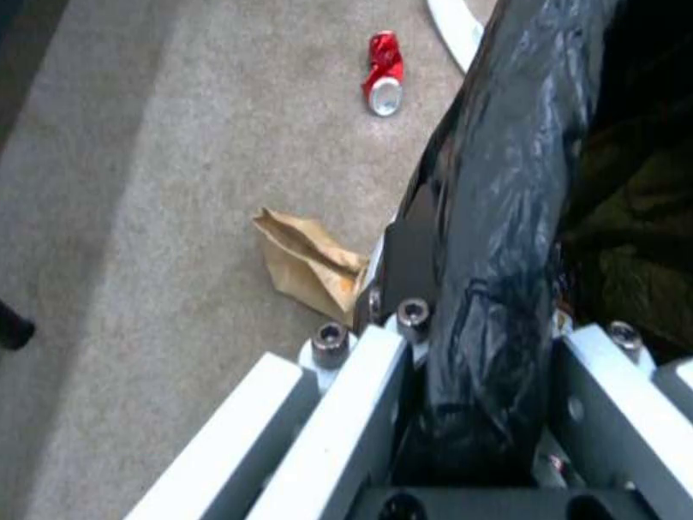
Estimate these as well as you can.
Query: Estimate the camera's range to the red can. Reply in plain English.
Result: Estimated at 0.686 meters.
Query: Would the red can make it through a 0.1 meters-wide passage? Return a boolean.
Result: True
